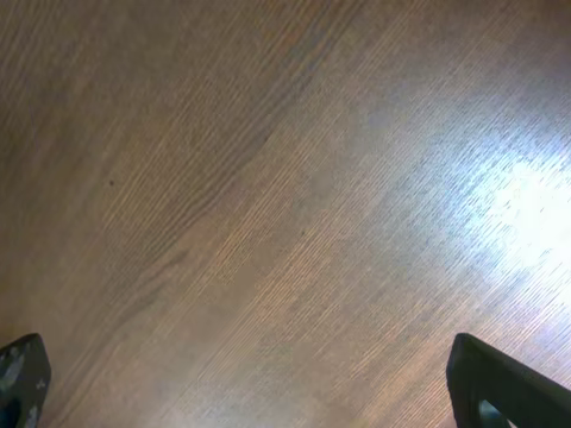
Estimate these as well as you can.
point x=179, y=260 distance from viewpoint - 315 mm
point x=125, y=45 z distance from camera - 268 mm
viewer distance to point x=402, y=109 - 295 mm
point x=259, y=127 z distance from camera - 291 mm
